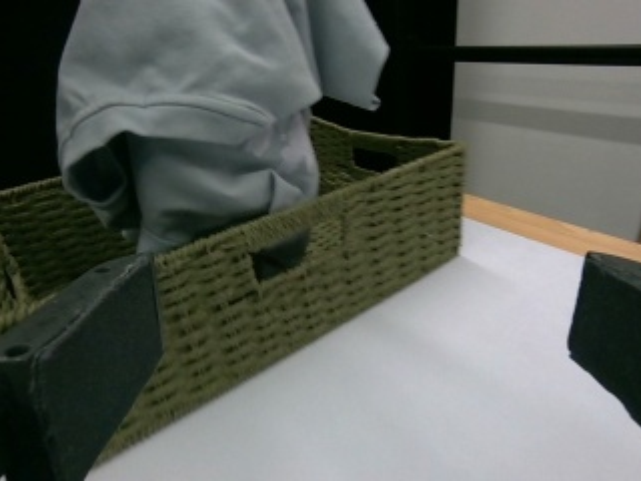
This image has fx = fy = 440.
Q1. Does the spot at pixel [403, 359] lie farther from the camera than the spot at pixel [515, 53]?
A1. no

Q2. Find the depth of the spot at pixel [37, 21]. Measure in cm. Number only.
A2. 72.4

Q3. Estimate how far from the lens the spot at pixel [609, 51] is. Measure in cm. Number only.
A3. 97.1

